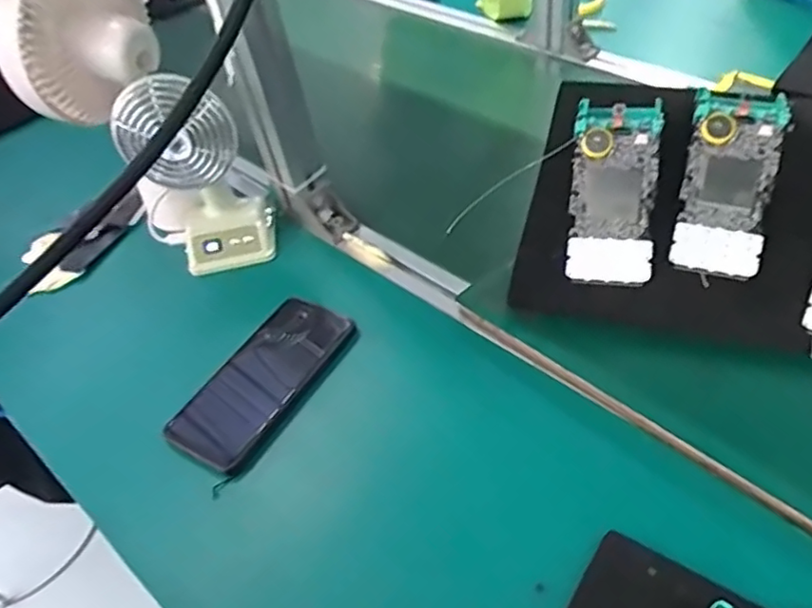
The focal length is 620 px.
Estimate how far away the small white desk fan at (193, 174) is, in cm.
55.2
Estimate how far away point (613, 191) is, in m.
0.506
